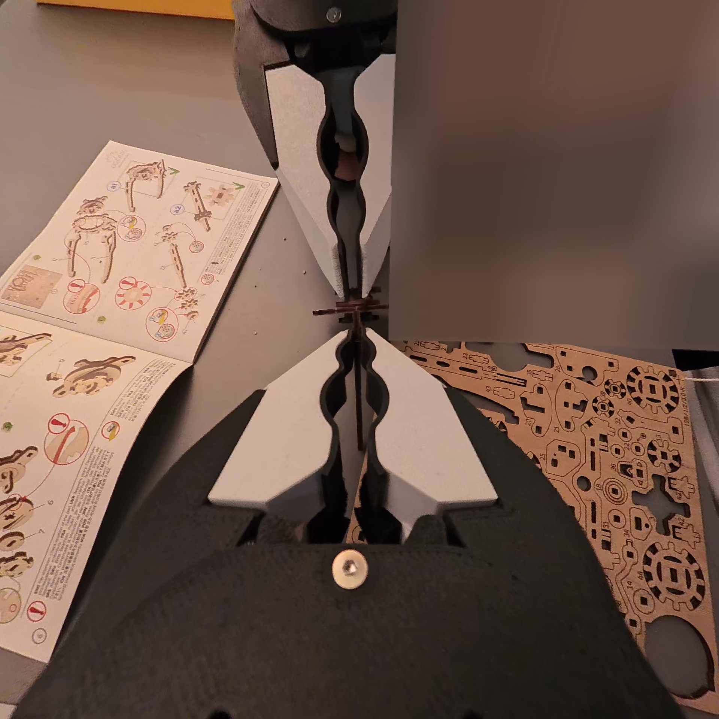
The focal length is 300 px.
Depth-wise, which is further back, the point at (480, 425) or the point at (58, 343)?
1: the point at (480, 425) 2: the point at (58, 343)
2
Give me the range from the camera to the point at (118, 231).
1: 212 mm 2: 302 mm
1
Do you think the point at (299, 638) or the point at (381, 52) is closer to the camera?
1: the point at (381, 52) 2: the point at (299, 638)
2
